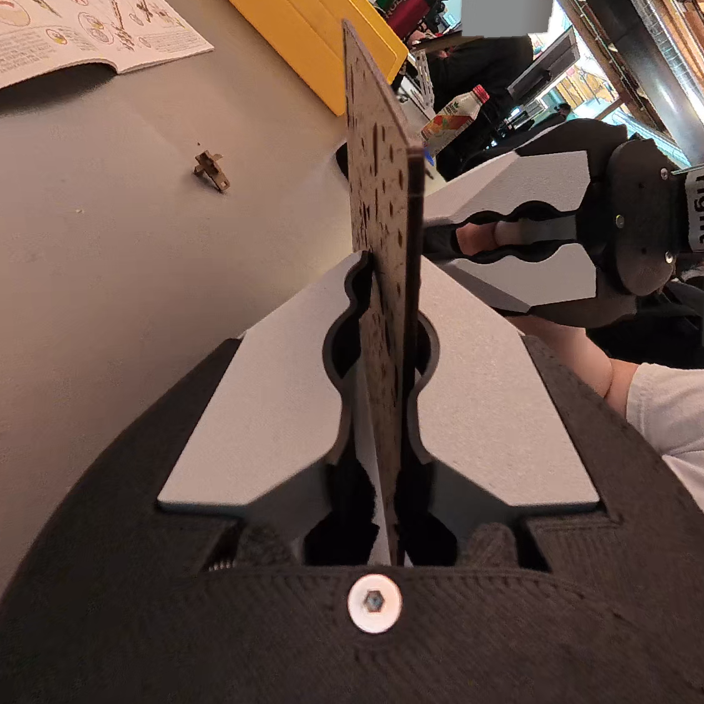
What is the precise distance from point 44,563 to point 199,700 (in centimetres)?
3.0

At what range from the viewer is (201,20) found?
39.5 cm

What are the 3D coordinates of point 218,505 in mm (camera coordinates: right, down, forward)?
(-19, 21, 70)

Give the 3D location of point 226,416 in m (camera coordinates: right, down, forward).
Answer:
(-0.021, 0.010, 0.082)

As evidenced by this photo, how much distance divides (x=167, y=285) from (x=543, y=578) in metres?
0.196

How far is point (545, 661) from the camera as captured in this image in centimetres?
4.9

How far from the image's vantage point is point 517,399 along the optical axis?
0.080m

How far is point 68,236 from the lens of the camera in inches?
7.32

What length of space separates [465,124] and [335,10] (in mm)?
542

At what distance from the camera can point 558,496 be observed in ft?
0.217

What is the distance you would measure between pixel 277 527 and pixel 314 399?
0.83 inches

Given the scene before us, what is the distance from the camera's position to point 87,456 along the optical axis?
0.504ft

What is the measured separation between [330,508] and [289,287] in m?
0.207

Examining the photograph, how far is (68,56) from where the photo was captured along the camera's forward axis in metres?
0.211

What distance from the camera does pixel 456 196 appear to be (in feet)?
0.513

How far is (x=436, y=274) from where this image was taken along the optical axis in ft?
0.372

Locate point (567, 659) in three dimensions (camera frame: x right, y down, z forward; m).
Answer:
(0.023, 0.031, 0.049)

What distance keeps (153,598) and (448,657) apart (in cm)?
3.3
